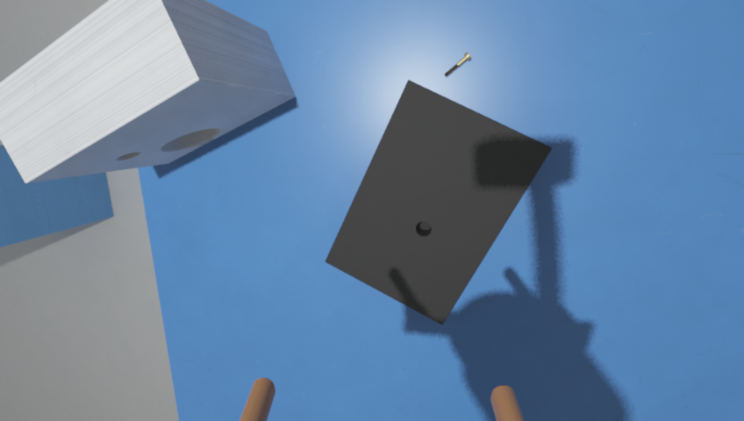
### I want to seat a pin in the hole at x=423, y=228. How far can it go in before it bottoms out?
0.7 in.

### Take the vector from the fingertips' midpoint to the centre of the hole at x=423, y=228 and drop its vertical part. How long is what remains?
0.3 in.

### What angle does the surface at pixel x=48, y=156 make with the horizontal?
0°.

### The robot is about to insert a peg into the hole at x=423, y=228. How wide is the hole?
0.5 in.

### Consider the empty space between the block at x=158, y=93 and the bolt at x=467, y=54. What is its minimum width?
4.7 in.

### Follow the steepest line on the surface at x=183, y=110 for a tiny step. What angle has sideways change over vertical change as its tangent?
0°.

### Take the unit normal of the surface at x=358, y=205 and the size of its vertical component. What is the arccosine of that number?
0°.

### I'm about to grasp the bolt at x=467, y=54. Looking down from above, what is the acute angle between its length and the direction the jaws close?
39°.

